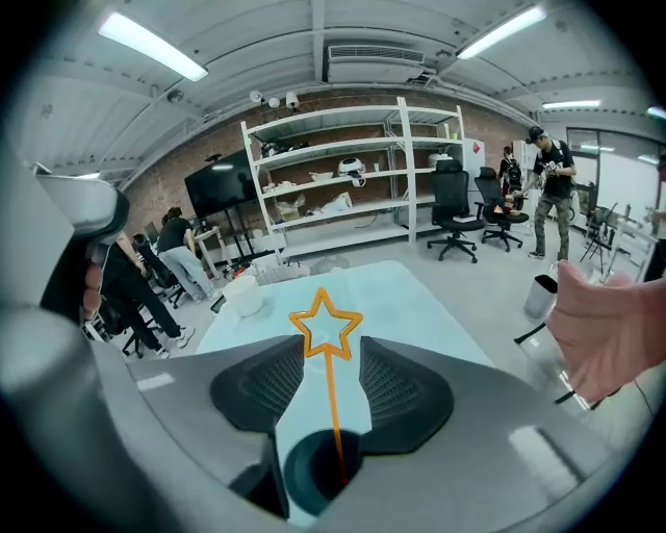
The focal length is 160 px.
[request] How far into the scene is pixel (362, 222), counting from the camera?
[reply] 2.58 m
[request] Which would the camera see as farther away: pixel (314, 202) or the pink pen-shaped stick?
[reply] not visible
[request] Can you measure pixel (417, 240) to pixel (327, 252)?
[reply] 1.37 m
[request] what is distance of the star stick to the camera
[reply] 0.35 m
